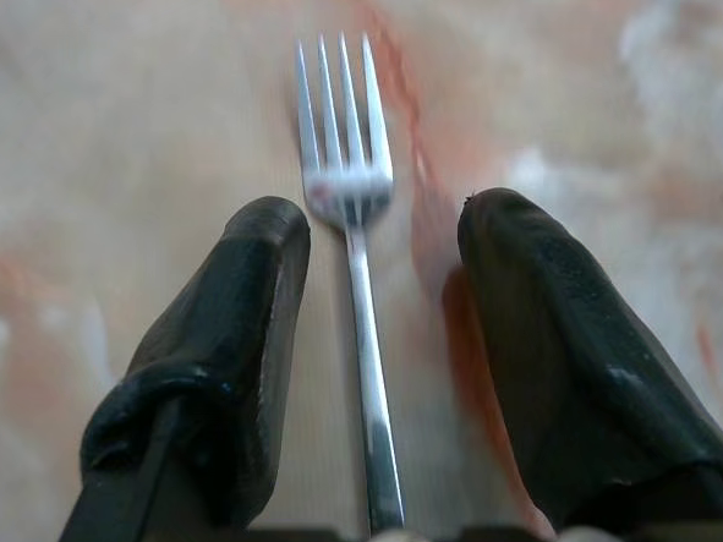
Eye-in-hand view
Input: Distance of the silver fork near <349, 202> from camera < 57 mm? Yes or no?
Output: no
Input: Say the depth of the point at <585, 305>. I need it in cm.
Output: About 6.2 cm from the camera.
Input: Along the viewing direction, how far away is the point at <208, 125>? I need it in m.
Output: It's 0.130 m away.
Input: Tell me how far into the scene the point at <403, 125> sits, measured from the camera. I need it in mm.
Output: Its depth is about 131 mm.
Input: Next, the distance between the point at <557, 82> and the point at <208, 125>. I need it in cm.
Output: 9.8 cm
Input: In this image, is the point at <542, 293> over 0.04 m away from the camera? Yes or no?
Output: yes
